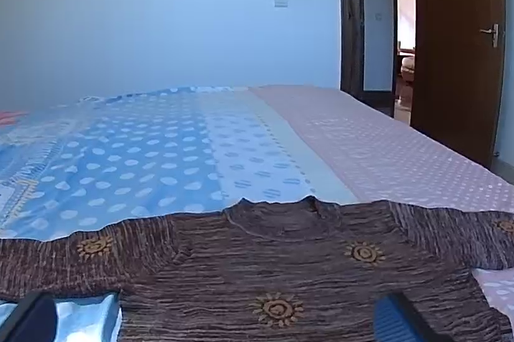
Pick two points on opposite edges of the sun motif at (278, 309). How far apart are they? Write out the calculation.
Real size ≈ 5.1 cm
Opposite edges: (254, 309), (303, 309)
Apparent size = 303 - 254 = 49 px
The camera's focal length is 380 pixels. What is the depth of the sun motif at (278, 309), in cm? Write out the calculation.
Depth = focal length * real size / apparent size = 380 * 5.1 / 49 = 39.6 cm
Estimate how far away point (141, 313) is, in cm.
38.4
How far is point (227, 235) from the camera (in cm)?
52.0
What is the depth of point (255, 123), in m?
1.05
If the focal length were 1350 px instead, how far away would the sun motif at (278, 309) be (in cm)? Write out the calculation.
Depth = focal length * real size / apparent size = 1350 * 5.1 / 49 = 140.5 cm
